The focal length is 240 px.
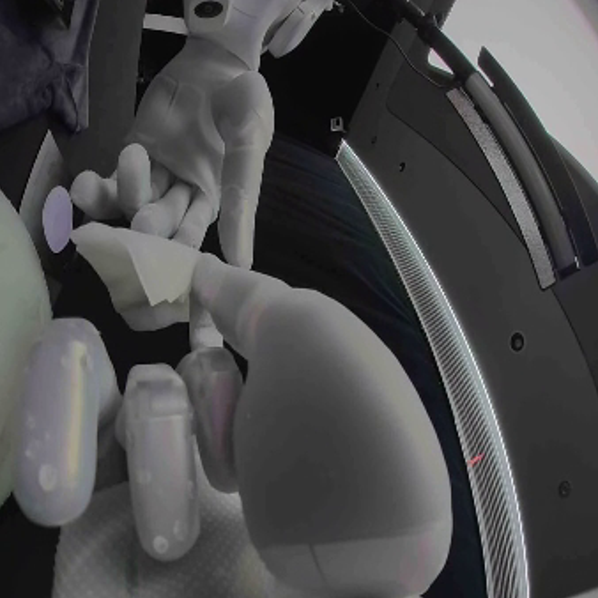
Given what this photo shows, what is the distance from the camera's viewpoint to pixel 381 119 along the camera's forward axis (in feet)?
6.68

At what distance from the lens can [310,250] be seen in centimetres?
130.7

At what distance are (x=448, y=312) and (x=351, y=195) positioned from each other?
124.0cm

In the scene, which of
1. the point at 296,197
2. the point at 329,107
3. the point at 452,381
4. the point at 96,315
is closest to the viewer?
the point at 96,315

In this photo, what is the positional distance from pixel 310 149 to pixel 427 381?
6.983ft

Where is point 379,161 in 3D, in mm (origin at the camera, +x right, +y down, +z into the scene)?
(750, -1002, 2037)

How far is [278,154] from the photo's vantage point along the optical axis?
190.9 cm

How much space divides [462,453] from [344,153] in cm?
249.2

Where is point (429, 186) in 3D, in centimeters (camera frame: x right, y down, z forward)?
(94.2, -65.8, 156.1)

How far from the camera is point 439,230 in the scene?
4.796ft

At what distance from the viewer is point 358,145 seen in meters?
2.33

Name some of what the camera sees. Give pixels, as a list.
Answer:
- mask (149, 273)

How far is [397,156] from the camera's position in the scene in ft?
6.06

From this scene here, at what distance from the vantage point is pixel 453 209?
4.515ft

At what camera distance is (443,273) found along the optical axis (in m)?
1.41

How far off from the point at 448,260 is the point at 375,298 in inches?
21.12

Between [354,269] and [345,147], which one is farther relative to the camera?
[345,147]

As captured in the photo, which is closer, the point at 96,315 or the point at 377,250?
the point at 96,315
